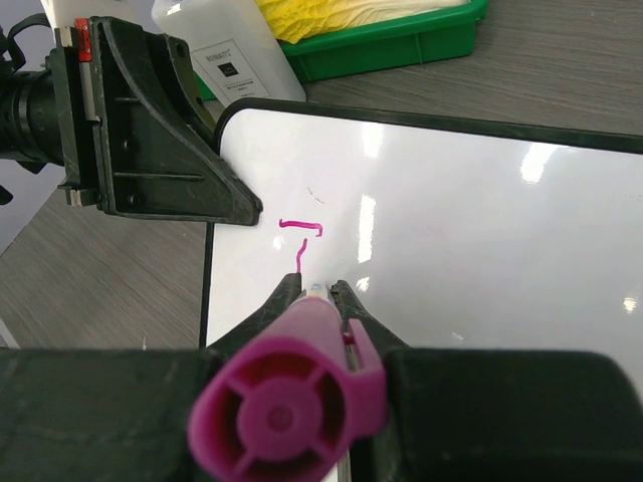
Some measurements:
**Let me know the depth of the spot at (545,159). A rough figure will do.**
14 centimetres

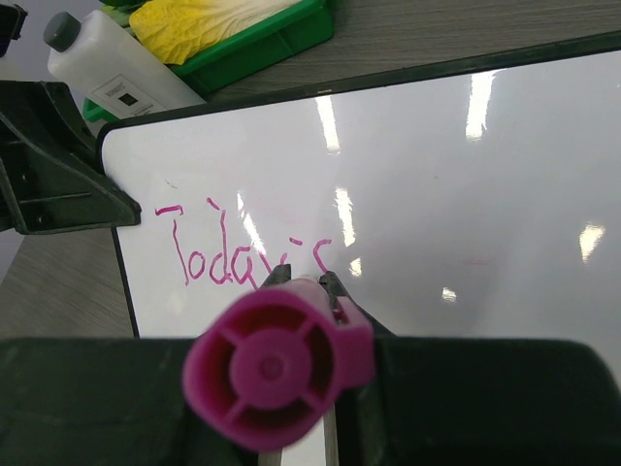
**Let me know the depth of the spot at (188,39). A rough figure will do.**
42 centimetres

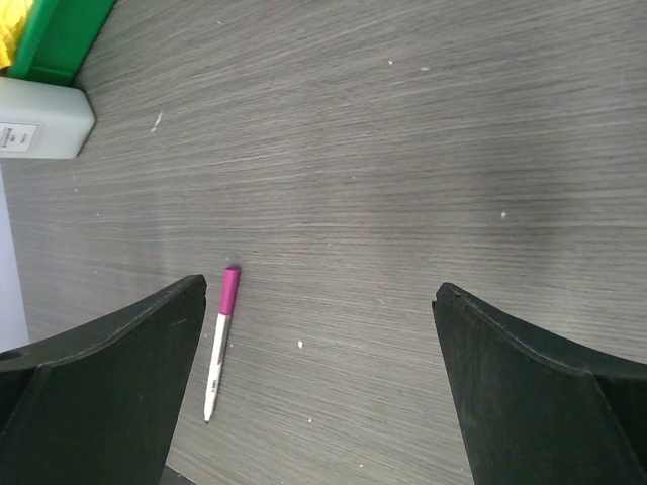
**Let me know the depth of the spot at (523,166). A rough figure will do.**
20 centimetres

